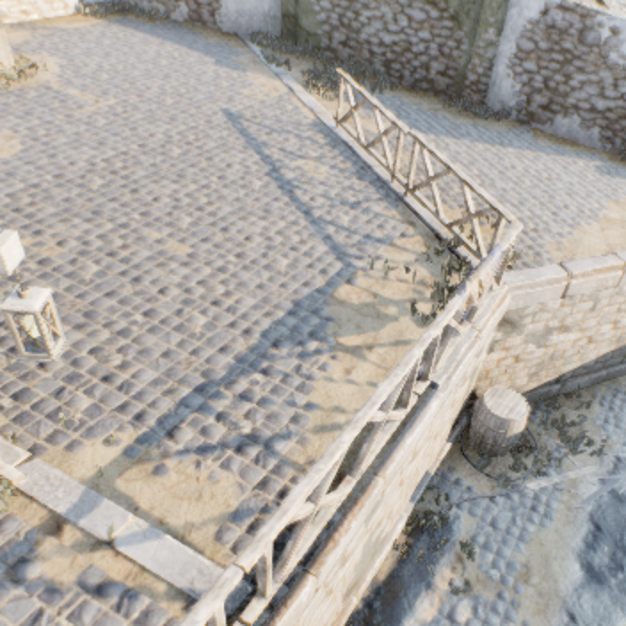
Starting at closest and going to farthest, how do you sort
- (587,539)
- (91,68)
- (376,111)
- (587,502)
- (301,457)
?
(301,457)
(587,539)
(587,502)
(376,111)
(91,68)

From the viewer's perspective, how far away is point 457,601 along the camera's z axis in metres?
8.28

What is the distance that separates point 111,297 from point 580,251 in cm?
843

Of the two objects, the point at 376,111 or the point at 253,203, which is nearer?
the point at 253,203

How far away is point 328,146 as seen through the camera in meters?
13.8

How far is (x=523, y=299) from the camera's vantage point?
384 inches

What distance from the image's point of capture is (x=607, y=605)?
27.0 feet

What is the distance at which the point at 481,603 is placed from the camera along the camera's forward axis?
8.26m

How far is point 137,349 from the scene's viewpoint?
7842mm

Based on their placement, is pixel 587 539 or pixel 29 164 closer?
pixel 587 539

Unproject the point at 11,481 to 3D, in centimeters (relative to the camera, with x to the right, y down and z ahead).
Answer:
(-291, 169, 587)

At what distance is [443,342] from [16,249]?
497 cm

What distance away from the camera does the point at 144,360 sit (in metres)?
7.68

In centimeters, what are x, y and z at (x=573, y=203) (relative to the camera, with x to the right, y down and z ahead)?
(588, -243, 1259)

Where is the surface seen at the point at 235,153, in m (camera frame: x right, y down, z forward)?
(-1.51, -3.23, 13.00)

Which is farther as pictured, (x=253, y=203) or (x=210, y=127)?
(x=210, y=127)

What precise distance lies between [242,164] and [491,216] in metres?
5.22

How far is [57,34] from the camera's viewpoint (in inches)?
713

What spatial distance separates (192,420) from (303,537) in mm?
2306

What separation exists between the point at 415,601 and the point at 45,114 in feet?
40.4

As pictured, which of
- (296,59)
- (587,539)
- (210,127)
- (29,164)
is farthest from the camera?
(296,59)

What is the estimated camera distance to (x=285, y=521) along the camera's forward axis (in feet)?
14.9

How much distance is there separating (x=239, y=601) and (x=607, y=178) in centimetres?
1339
